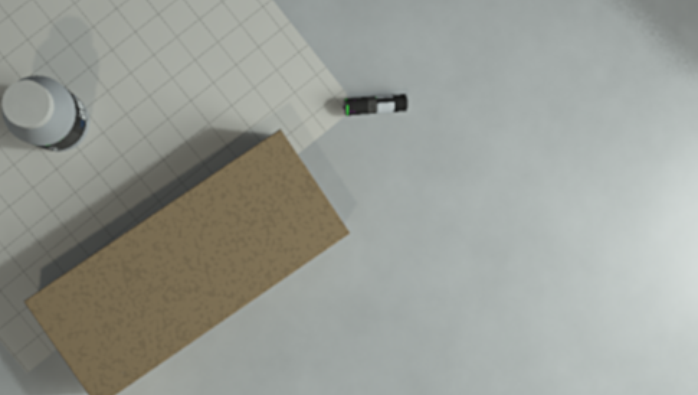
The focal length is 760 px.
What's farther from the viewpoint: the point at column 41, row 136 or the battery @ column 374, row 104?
battery @ column 374, row 104

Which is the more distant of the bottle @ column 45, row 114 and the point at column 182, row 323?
point at column 182, row 323

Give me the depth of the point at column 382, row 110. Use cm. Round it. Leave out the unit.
61

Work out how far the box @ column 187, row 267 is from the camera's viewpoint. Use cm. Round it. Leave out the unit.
55

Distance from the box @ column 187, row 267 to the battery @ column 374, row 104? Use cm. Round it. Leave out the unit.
20

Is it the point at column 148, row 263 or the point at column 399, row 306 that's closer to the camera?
point at column 148, row 263

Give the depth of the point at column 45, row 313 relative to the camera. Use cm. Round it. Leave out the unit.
53

